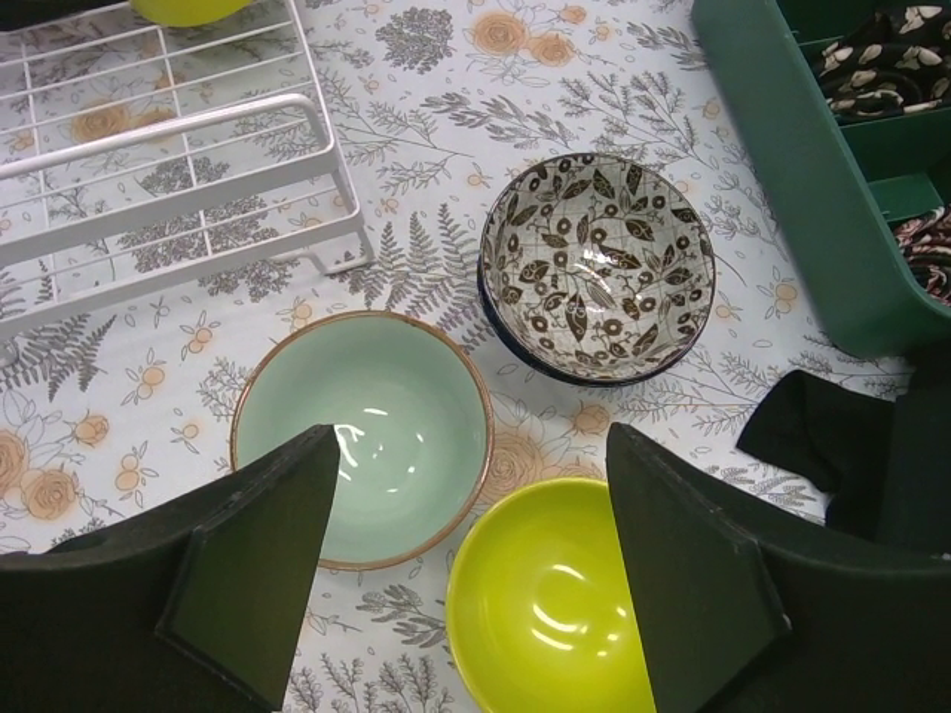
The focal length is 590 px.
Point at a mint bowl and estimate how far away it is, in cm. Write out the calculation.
Pixel: (364, 431)
Opposite edges: (284, 339), (455, 528)
Span in the image = √((455 − 284)² + (528 − 339)²) = 255 px
True span ≈ 12.1 cm
Distance from the camera = focal length × true span / span in the image = 590 × 12.1 / 255 = 28.0 cm
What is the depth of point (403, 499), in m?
0.287
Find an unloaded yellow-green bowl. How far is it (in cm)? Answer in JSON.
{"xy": [557, 609], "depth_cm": 27.9}
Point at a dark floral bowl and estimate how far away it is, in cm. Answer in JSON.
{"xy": [602, 260], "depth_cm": 33.1}
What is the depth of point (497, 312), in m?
0.274
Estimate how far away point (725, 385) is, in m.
0.334
